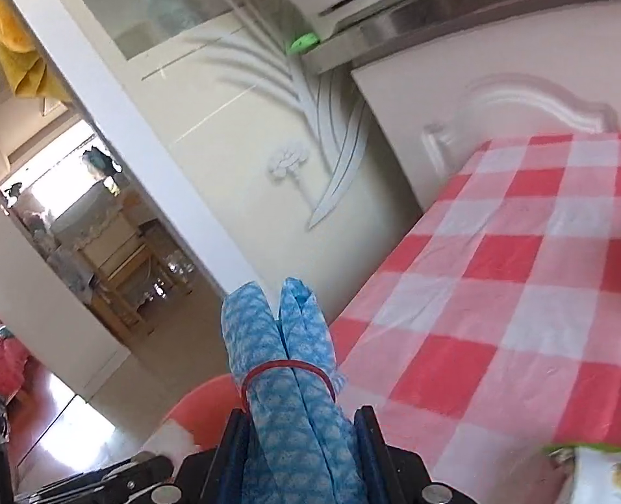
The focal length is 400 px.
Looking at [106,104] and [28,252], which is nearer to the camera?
[106,104]

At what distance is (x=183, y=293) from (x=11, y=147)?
3368 mm

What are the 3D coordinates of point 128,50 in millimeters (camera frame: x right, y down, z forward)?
(-234, -280, 443)

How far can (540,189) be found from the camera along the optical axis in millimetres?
325

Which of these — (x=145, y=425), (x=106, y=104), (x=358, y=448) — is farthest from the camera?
(x=145, y=425)

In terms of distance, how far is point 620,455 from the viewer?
114 mm

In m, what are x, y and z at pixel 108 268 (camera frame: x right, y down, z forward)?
(-1.185, 0.061, 2.134)

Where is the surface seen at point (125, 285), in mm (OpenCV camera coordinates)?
(-1168, 182, 2314)

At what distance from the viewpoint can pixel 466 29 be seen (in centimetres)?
38.4

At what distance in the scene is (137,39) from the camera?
45.0cm

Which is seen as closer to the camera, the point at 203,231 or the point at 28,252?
the point at 203,231

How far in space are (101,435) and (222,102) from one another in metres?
1.79

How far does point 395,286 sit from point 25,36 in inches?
21.31

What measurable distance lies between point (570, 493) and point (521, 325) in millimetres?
129

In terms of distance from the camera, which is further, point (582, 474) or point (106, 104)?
point (106, 104)

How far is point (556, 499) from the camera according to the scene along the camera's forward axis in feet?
0.42

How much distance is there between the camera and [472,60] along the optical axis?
0.41 metres

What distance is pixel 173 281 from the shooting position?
8.296 feet

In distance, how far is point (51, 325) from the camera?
195.8 cm

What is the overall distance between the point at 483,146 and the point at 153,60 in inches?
17.29

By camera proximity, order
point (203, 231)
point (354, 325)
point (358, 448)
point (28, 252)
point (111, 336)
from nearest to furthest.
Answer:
point (358, 448) → point (354, 325) → point (203, 231) → point (28, 252) → point (111, 336)

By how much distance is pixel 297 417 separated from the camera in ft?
0.34

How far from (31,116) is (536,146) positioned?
5055 mm
